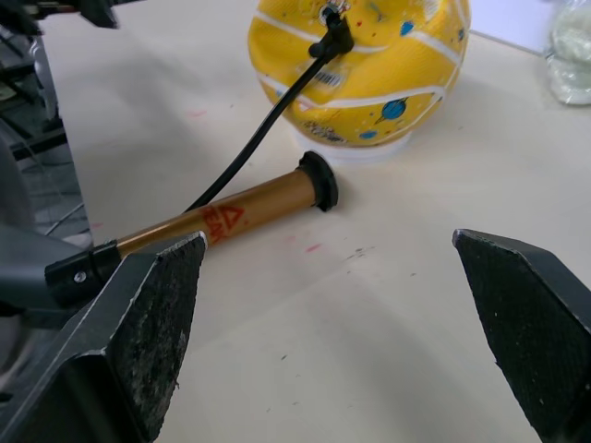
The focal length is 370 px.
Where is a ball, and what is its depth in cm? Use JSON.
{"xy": [369, 64], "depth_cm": 25.5}
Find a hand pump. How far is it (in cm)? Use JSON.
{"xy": [217, 221], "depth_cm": 23.6}
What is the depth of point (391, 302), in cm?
22.4
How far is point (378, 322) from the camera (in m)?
0.216
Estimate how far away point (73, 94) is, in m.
0.455
